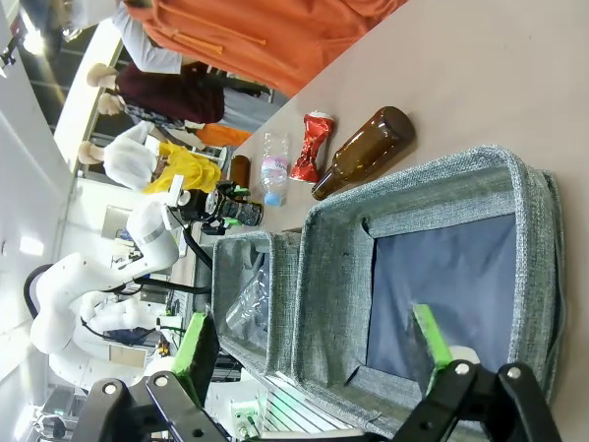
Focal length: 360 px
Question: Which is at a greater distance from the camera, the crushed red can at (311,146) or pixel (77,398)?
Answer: pixel (77,398)

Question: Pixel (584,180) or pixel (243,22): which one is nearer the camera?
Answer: pixel (584,180)

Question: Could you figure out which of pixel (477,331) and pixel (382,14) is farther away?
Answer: pixel (382,14)

